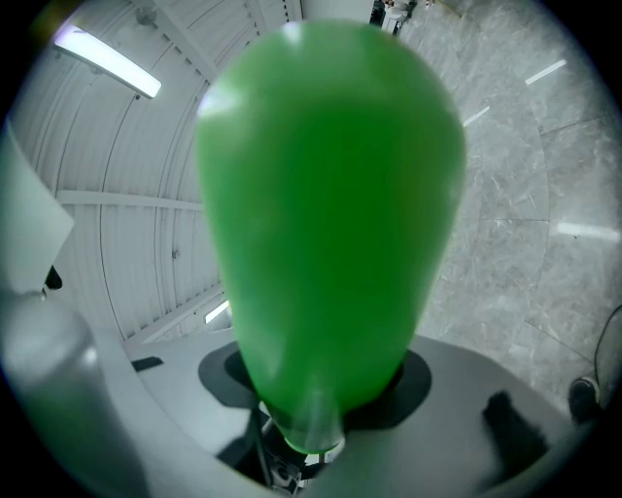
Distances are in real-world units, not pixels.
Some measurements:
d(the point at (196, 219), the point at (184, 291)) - 134 cm
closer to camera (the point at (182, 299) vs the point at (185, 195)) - the point at (185, 195)
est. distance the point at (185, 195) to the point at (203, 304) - 220 cm
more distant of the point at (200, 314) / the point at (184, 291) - the point at (200, 314)
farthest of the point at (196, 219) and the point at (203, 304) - the point at (203, 304)
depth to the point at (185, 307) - 207 cm
